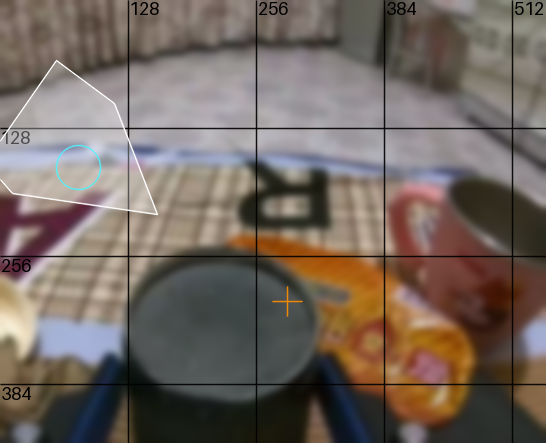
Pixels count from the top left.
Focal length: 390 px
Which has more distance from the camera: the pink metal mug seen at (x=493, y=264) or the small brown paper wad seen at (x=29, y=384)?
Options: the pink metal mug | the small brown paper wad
the pink metal mug
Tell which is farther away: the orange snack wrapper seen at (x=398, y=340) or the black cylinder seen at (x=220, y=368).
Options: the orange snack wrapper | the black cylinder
the orange snack wrapper
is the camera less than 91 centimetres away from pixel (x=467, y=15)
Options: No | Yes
No
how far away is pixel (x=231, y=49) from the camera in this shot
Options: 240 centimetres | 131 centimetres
240 centimetres
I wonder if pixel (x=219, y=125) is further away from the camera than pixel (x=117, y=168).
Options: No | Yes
Yes
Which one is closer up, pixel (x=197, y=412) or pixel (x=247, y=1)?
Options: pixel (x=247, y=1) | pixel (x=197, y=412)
pixel (x=197, y=412)
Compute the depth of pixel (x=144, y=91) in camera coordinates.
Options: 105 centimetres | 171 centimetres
171 centimetres
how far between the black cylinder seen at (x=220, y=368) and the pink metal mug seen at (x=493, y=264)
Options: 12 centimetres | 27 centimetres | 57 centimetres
12 centimetres
